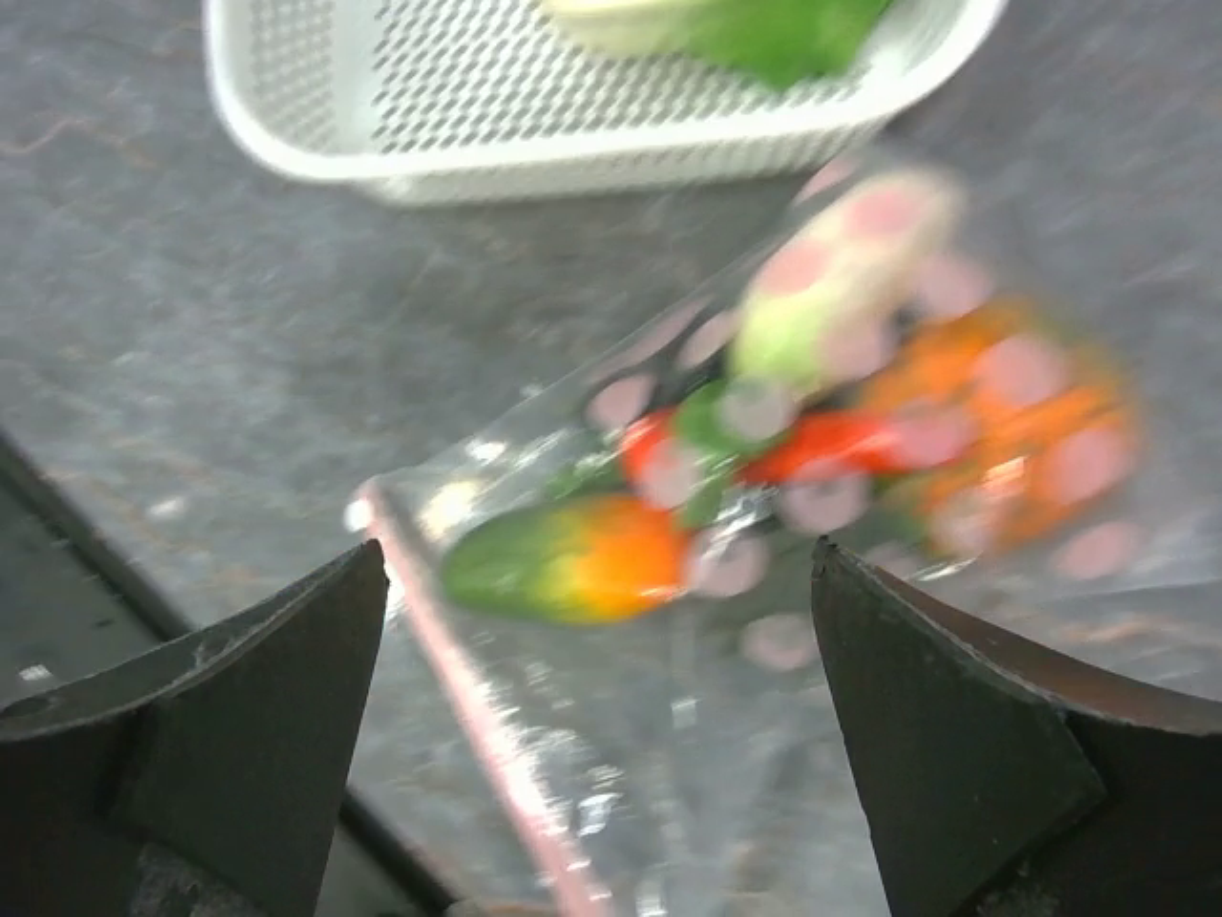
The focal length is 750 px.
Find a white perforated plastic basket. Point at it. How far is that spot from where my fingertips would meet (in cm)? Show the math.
Where the fingertips would meet: at (598, 564), depth ≈ 14.9 cm
White perforated plastic basket: at (409, 100), depth ≈ 42.2 cm
Forward = object depth − fingertip depth = 42.2 − 14.9 = 27.3 cm
Right of the fingertips ≈ -11.1 cm
Down from the fingertips ≈ -22.5 cm
Straight-line distance = √(forward² + right² + down²) = √(27.3² + (-11.1)² + (-22.5)²) = 37.1 cm
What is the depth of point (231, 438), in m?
0.422
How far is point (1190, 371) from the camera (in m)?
0.343
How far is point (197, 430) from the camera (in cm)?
42.6
